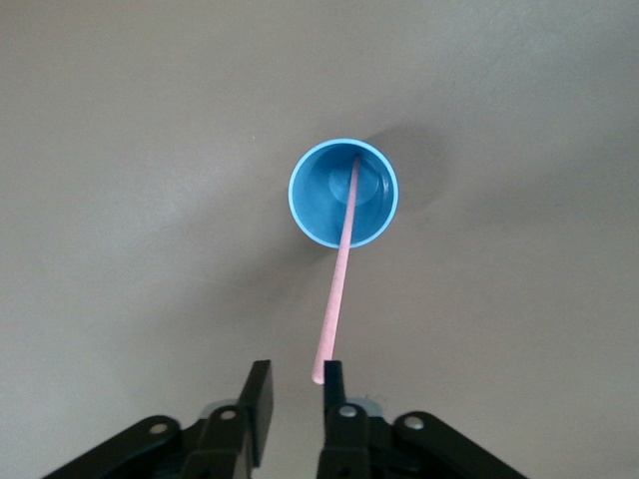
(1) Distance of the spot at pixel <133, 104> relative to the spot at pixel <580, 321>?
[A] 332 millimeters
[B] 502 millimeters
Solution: [B] 502 millimeters
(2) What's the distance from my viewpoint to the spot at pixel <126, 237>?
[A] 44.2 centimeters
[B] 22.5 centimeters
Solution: [A] 44.2 centimeters
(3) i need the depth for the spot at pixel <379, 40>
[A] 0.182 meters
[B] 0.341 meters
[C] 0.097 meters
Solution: [B] 0.341 meters
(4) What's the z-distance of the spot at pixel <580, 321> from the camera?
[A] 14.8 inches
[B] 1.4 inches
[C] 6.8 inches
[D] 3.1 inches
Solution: [A] 14.8 inches
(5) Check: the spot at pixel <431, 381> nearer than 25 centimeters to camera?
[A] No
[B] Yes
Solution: [A] No
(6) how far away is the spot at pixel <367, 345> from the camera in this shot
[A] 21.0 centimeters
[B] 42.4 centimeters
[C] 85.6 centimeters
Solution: [B] 42.4 centimeters
